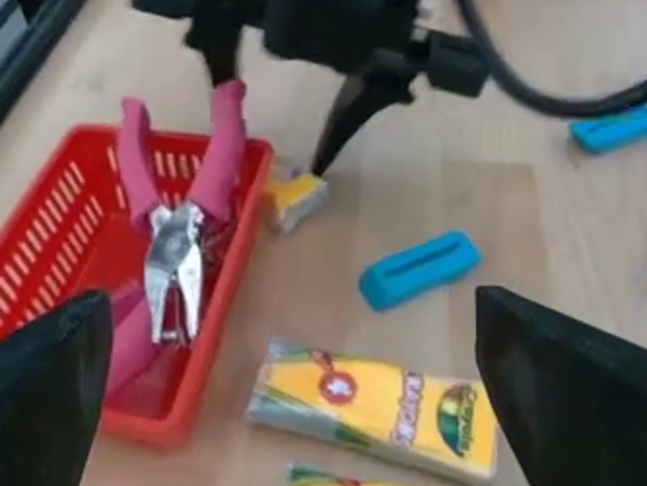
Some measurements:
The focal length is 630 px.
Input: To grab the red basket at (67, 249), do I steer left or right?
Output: left
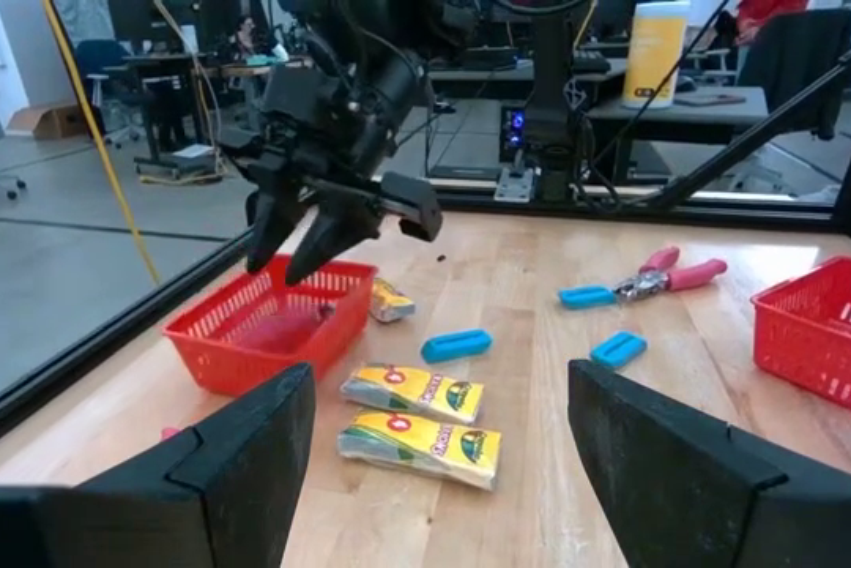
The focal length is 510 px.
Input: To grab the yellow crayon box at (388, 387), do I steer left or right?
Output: left
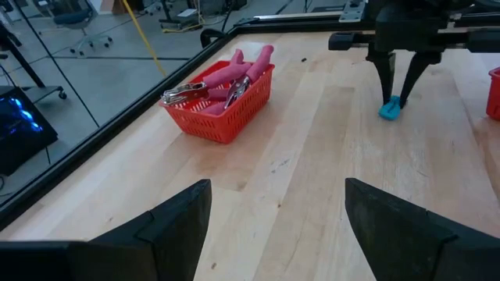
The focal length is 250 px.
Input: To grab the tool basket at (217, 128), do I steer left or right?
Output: left
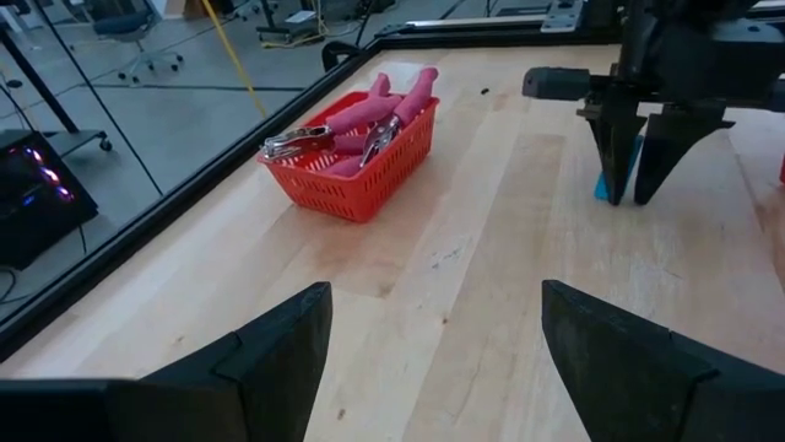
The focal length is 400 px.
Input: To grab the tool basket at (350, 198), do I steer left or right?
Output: left
